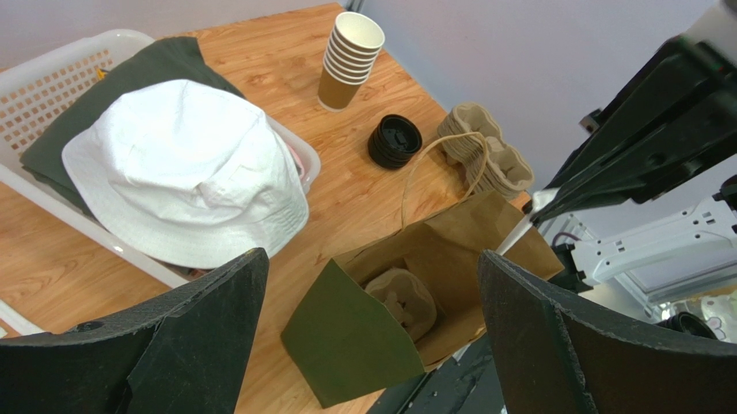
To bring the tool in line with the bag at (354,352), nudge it left.
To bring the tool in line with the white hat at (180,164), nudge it left.
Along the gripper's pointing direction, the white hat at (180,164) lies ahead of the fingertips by 7.7 inches.
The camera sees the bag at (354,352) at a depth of 13.7 inches.
